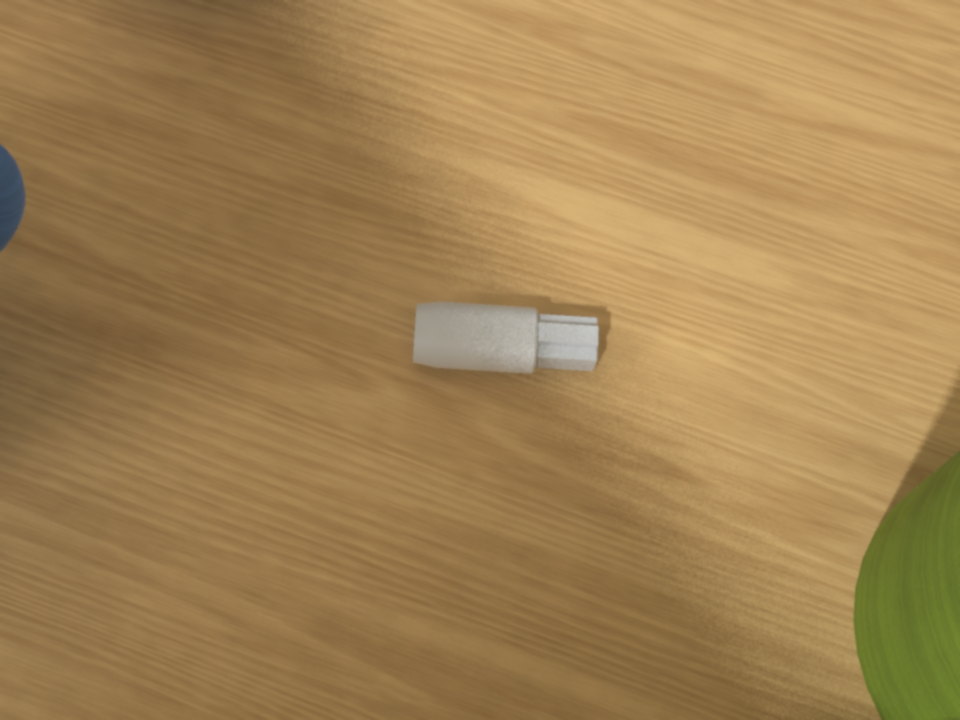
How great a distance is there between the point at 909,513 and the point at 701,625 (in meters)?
0.054

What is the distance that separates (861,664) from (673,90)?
16.2cm

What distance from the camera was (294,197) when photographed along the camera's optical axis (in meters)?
0.346

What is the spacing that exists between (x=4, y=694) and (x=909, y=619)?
7.75 inches

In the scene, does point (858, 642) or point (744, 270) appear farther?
point (744, 270)

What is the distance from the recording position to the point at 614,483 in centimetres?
32.1

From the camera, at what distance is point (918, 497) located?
29.3 cm

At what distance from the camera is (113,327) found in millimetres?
329

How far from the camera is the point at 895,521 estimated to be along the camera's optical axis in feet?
0.994

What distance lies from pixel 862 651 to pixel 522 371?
10.3 centimetres

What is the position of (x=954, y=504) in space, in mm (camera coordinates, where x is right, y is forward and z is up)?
(94, 261, -29)

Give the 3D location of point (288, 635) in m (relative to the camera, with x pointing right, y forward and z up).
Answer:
(-0.044, 0.301, -0.063)

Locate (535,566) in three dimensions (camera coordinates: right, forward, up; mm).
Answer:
(13, 311, -49)

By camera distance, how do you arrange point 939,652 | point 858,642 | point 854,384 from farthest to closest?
point 854,384
point 858,642
point 939,652

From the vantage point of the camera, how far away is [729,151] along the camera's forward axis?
1.182ft

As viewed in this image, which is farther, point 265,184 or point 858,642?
point 265,184

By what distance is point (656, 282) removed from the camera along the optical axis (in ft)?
1.126

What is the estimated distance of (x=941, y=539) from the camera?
0.263 metres

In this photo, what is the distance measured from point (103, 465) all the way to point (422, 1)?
158mm

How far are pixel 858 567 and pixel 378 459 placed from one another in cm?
11.8

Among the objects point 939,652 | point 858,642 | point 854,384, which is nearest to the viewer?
point 939,652

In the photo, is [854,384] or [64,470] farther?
[854,384]

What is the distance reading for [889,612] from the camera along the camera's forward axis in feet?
0.945
